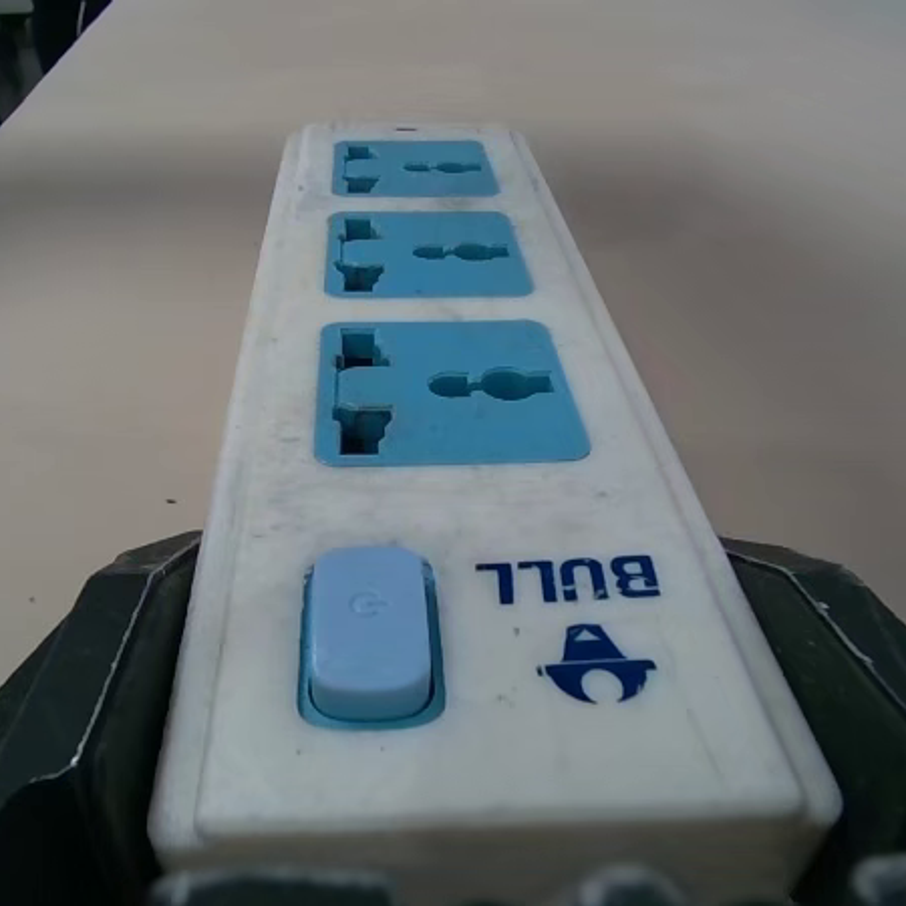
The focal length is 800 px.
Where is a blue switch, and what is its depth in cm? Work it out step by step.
Location: (371, 655)
Endpoints: (370, 546), (370, 725)
Size in the image = 725 - 546 = 179 px
Actual size ≈ 1.6 cm
Depth = focal length · actual size / size in the image = 800 · 1.6 / 179 = 7.2 cm
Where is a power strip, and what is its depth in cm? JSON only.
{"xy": [480, 673], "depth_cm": 6.8}
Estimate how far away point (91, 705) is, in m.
0.06
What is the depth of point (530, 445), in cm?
9.0
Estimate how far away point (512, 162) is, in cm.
16.2
